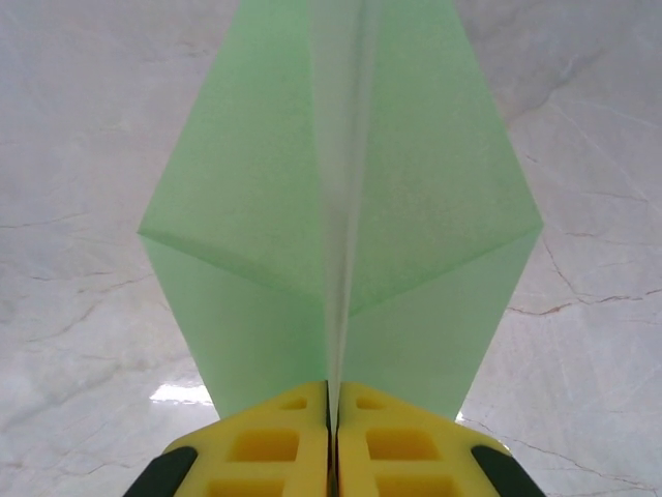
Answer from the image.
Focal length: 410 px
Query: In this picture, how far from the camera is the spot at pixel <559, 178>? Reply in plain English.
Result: Its depth is about 6 in.
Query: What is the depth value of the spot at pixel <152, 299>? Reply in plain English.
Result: Its depth is about 7 in.
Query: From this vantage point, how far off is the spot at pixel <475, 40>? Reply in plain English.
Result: Depth: 6 in.
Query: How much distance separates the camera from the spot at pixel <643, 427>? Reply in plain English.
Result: Looks like 7 in.
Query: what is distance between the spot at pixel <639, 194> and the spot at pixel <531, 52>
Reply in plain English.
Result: I get 3 in.
